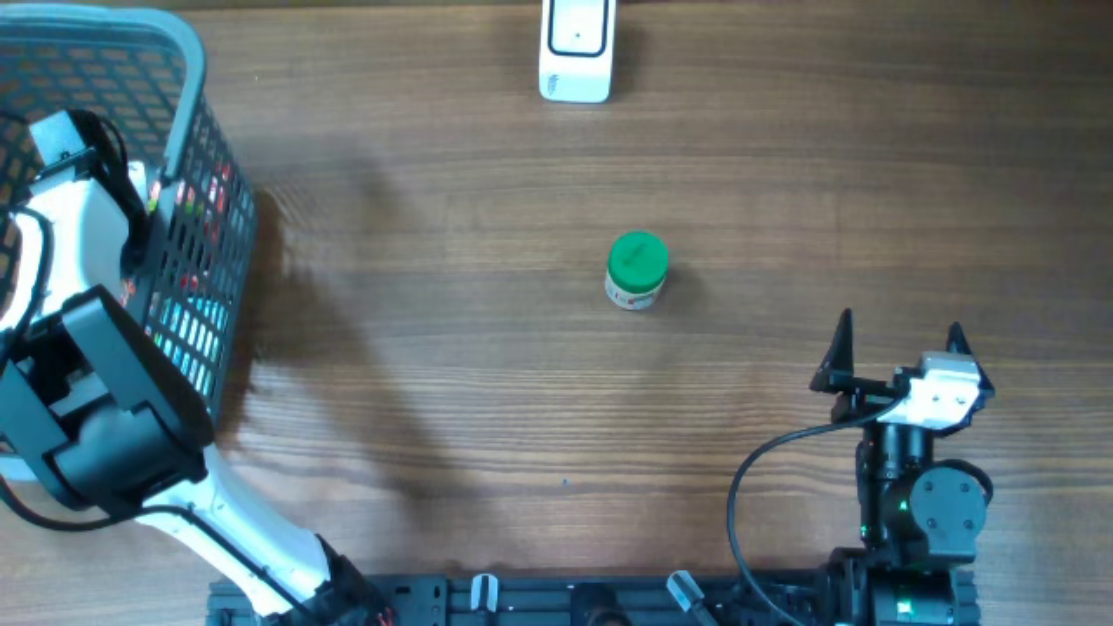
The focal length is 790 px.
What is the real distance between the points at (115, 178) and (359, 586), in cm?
40.9
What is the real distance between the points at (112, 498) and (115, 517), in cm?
1.9
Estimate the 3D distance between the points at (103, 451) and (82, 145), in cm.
33.8
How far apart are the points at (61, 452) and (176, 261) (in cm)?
36.7
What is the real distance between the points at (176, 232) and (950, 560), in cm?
77.4
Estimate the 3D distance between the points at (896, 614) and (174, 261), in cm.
75.0
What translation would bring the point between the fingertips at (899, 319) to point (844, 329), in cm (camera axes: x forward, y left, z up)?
-1.7, 5.8, -0.9
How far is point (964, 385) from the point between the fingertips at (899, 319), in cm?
8.1
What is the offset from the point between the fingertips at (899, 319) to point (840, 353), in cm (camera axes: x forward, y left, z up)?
-3.5, 6.8, -3.0
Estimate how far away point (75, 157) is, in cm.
69.8
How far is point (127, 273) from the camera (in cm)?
80.5
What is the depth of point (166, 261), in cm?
81.9
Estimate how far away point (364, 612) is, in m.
0.74
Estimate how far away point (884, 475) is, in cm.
66.8
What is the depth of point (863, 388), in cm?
68.3
